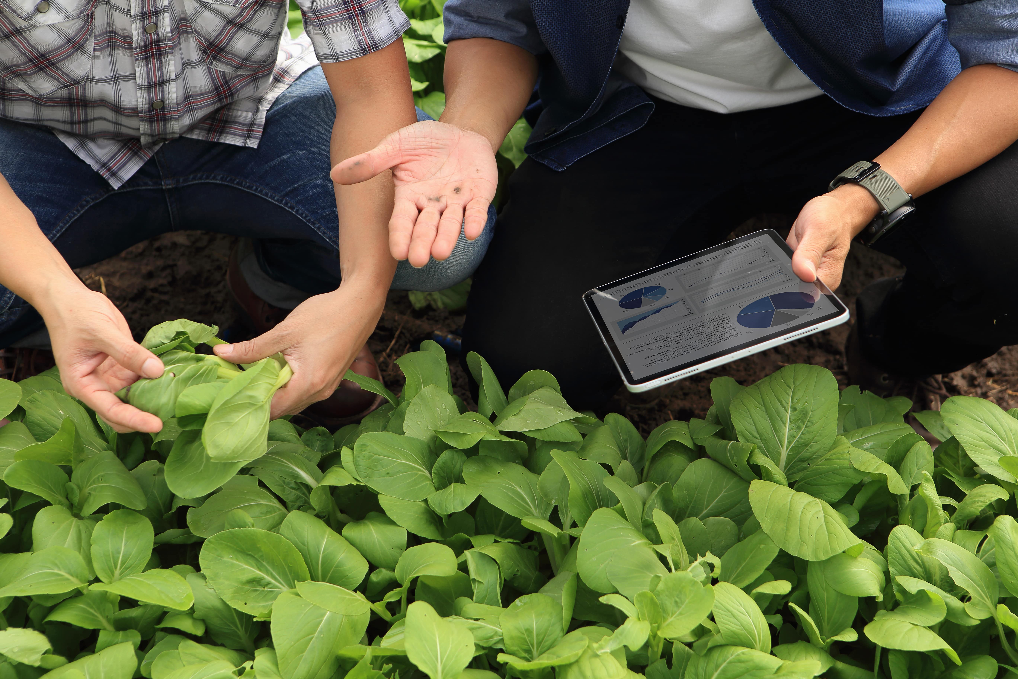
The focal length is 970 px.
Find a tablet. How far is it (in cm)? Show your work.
Pixel: (707, 310)
Opposite edges: (602, 335), (826, 286)
Size in pixels = sqrt((826 - 602)^2 + (335 - 286)^2) = 229 px
Real size: about 22.4 cm
Depth = focal length * real size / size in pixels = 970 * 22.4 / 229 = 94.9 cm
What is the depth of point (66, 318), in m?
0.826
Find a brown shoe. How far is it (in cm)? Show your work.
Pixel: (346, 389)
Opposite edges: (226, 271), (364, 415)
Size in pixels = sqrt((364 - 226)^2 + (415 - 271)^2) = 199 px
Real size: about 24.5 cm
Depth = focal length * real size / size in pixels = 970 * 24.5 / 199 = 119.4 cm
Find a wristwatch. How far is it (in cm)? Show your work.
Pixel: (884, 197)
Opposite edges: (857, 163), (895, 228)
Size in pixels = sqrt((895 - 857)^2 + (228 - 163)^2) = 75 px
Real size: about 7.4 cm
Depth = focal length * real size / size in pixels = 970 * 7.4 / 75 = 95.7 cm
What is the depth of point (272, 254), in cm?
123.4
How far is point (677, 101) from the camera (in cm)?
111.1
